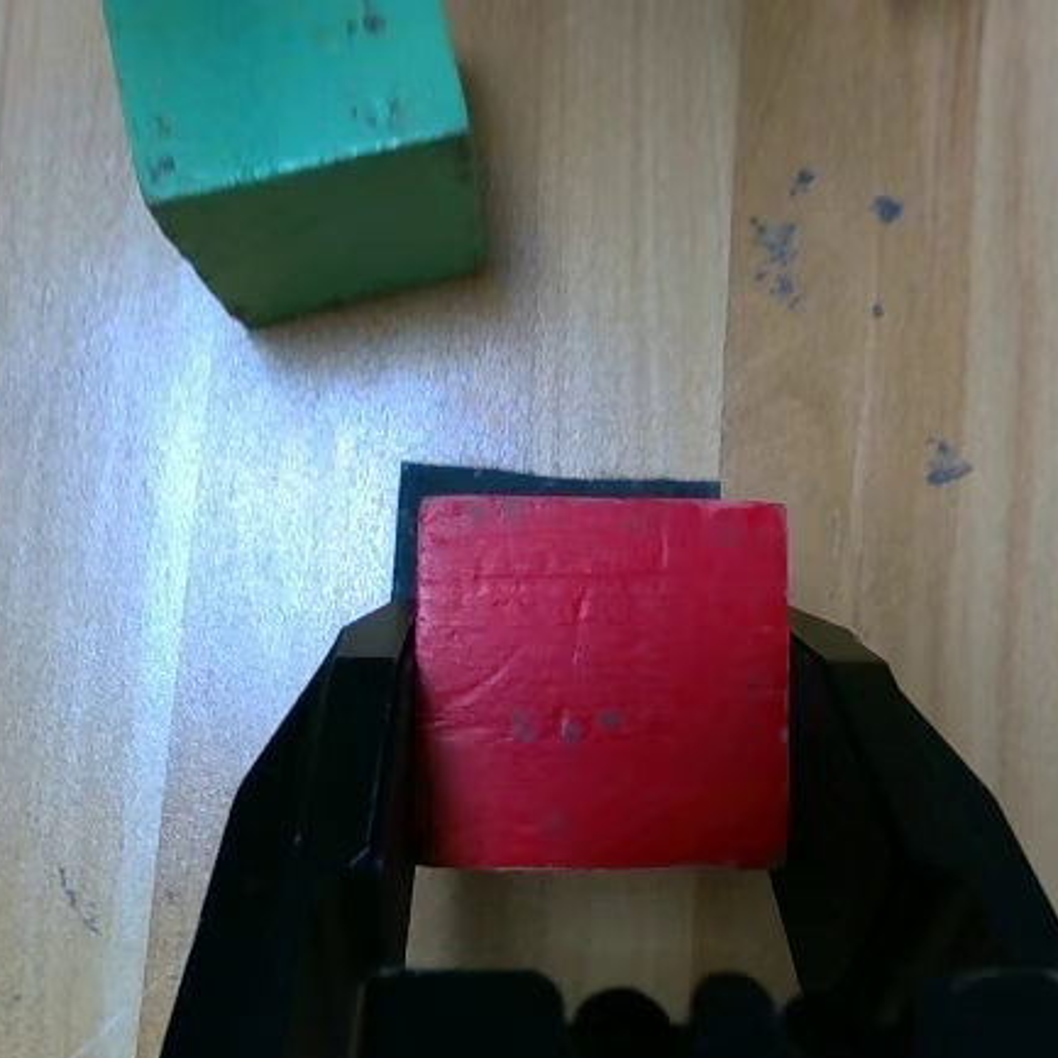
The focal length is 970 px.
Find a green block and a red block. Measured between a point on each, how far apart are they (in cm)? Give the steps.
Green block: at (299, 128), depth ~ 12.1 cm
Red block: at (602, 641), depth ~ 10.8 cm
Gap in the image plane ~ 7.4 cm
Depth gap = 12.1 - 10.8 = 1.3 cm
Distance = sqrt(gap in the image plane**2 + depth gap**2) = sqrt(7.4**2 + 1.3**2) = 7.5 cm
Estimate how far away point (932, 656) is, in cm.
14.7
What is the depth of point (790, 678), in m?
0.113
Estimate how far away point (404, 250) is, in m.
0.144
